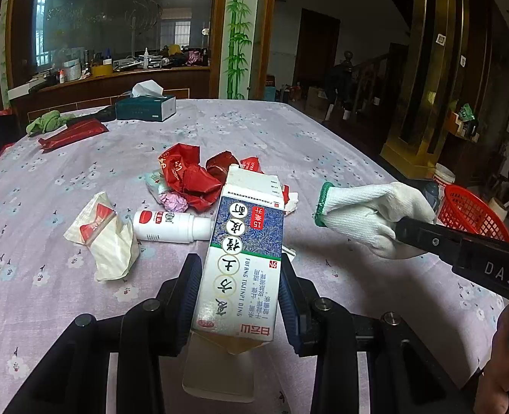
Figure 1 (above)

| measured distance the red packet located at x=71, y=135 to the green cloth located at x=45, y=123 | 6.8 inches |
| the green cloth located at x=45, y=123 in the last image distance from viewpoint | 16.4 inches |
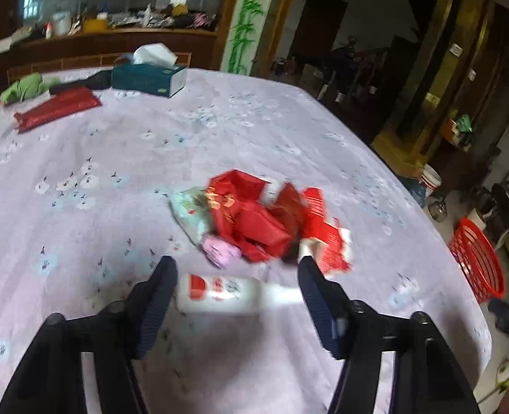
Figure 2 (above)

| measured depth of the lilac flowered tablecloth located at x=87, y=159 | 9.2 inches |
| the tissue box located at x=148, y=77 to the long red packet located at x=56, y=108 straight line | 7.5 inches |
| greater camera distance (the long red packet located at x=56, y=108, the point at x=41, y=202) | The long red packet located at x=56, y=108 |
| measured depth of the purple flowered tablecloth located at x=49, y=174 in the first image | 11.2 inches |
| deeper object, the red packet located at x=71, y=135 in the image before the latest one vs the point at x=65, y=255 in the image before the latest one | The red packet located at x=71, y=135 in the image before the latest one |
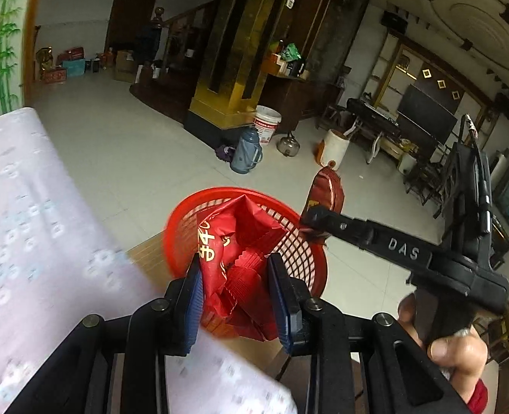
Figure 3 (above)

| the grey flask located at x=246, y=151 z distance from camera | 68.5 inches |
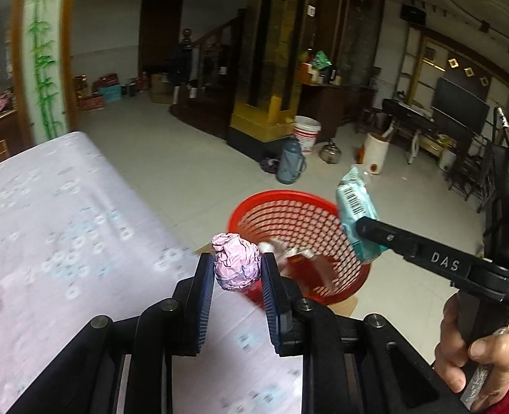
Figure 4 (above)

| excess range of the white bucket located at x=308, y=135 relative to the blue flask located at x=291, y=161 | 18.4 inches |
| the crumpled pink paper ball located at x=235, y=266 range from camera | 4.5 inches |
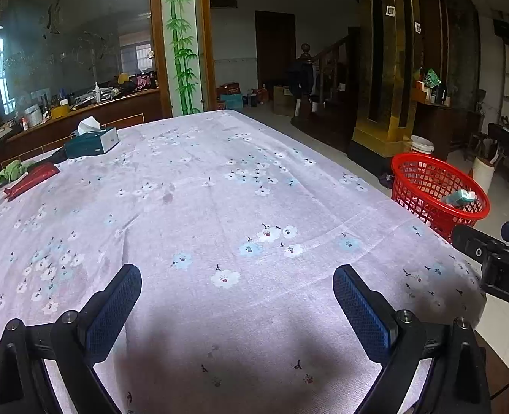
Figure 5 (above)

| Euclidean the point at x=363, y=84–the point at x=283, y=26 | 137.3 inches |
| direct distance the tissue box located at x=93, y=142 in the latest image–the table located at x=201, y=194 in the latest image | 15.7 inches |
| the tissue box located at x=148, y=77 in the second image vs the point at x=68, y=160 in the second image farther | The tissue box located at x=148, y=77 in the second image |
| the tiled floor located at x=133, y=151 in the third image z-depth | 64.7 inches |
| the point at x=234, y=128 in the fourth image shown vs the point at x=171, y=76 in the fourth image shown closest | The point at x=234, y=128 in the fourth image shown |
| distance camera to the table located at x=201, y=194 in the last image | 13.0 inches |
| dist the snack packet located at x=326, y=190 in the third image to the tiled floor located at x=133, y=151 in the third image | 71.4 inches |
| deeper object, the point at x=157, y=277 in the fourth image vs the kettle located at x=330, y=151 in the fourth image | The kettle located at x=330, y=151 in the fourth image |
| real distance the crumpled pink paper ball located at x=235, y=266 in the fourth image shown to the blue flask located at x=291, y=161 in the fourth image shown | 68.0 inches |
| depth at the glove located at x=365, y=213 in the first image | 6.2 inches |
